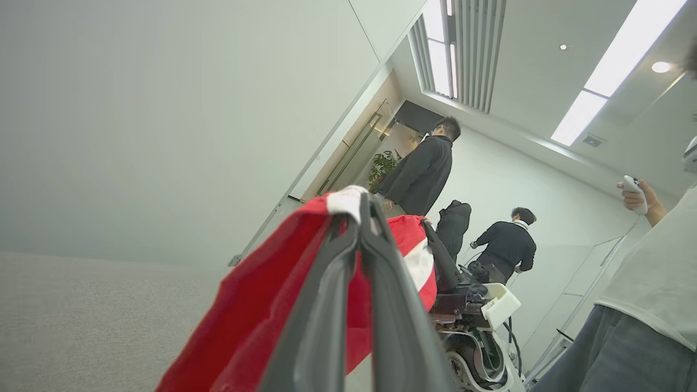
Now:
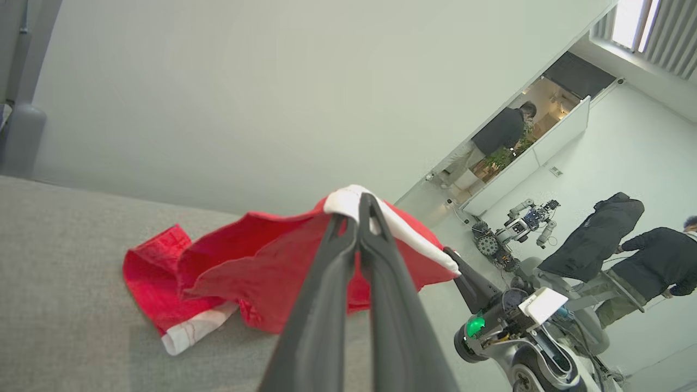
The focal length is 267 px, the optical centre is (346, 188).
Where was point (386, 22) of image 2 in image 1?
[191, 83]
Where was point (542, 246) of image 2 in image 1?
hidden
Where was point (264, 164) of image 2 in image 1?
[95, 208]
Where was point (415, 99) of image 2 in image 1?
[240, 140]
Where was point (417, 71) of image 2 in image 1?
[234, 118]
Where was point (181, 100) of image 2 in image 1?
out of view
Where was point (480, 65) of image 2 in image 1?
[289, 112]
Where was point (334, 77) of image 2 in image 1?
[153, 125]
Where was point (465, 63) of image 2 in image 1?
[275, 110]
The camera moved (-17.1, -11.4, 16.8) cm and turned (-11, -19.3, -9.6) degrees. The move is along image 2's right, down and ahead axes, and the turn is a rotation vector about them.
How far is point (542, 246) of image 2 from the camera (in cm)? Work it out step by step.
In image 1: hidden, so can't triangulate
Estimated depth ≈ 252.7 cm
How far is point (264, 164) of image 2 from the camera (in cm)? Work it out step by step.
In image 1: (95, 208)
Lens distortion: too large to triangulate
Estimated depth ≈ 60.5 cm
